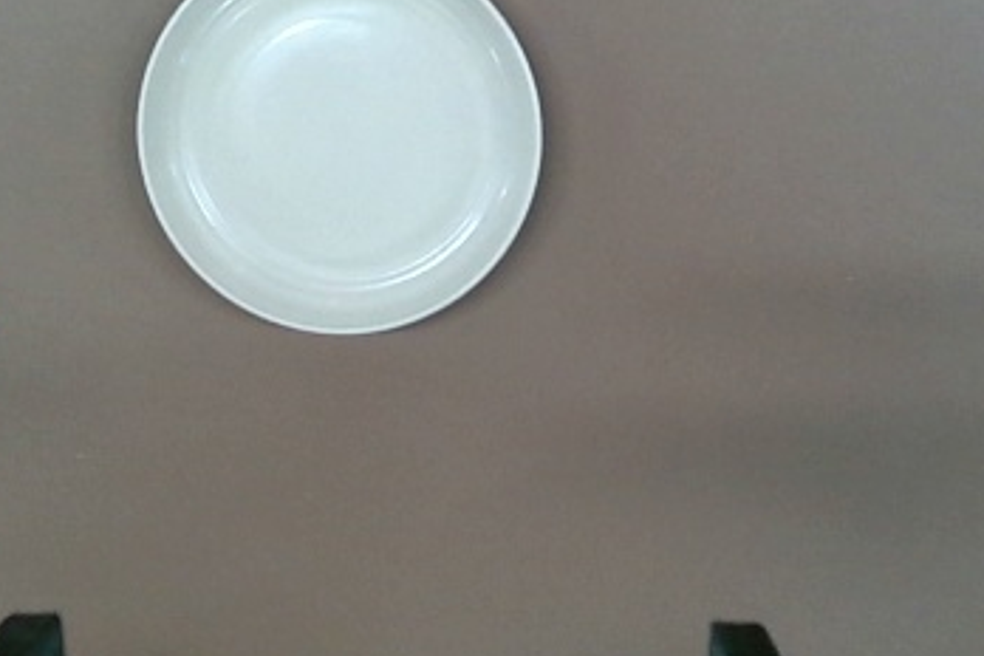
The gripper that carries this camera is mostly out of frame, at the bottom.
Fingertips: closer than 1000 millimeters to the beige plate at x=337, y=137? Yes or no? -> Yes.
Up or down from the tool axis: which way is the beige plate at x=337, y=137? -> Up.
